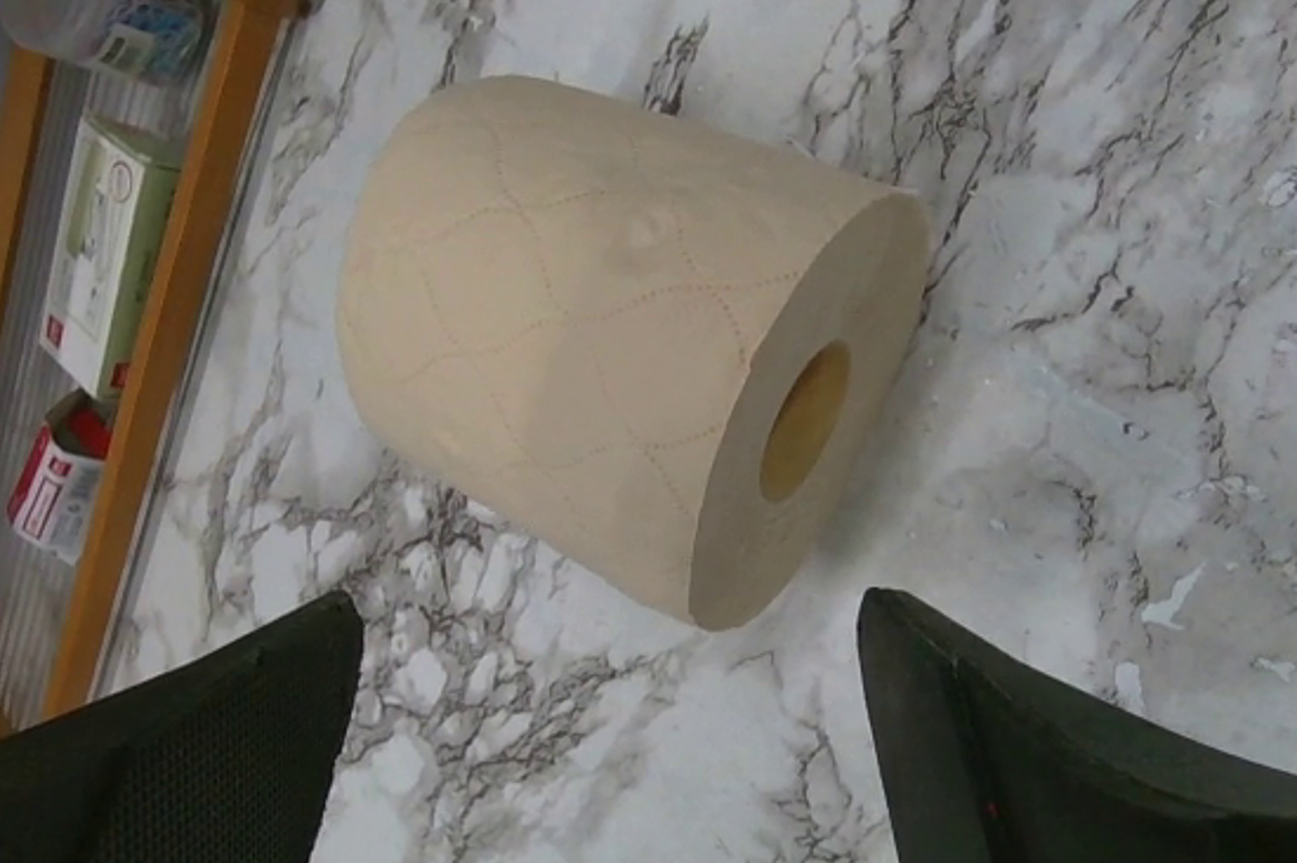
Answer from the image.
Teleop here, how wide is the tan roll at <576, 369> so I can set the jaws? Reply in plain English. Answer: Close to 97 millimetres.
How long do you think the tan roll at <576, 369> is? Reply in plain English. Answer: I'd say 137 millimetres.
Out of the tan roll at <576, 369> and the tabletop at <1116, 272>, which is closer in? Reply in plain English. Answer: the tan roll
